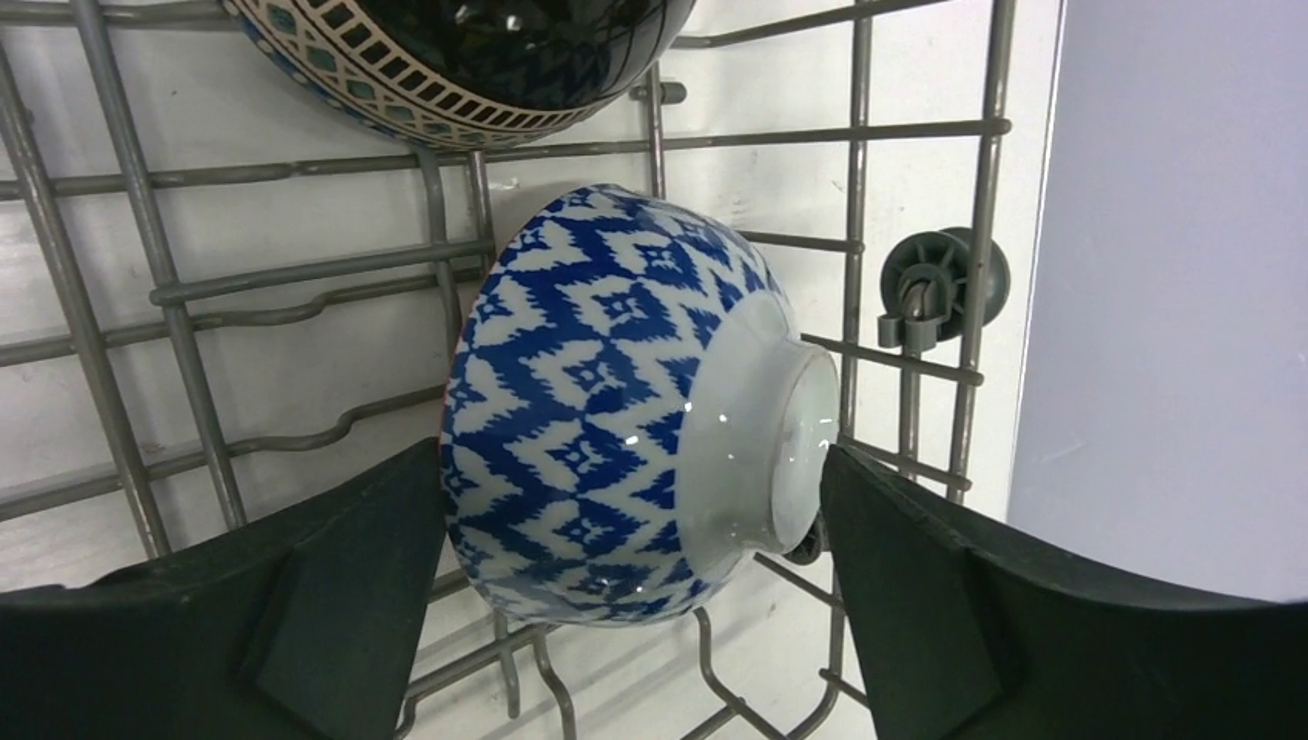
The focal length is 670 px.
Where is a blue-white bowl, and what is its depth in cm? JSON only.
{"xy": [619, 418], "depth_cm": 12.0}
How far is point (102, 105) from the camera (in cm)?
12.1
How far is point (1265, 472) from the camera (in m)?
0.382
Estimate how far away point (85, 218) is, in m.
0.124
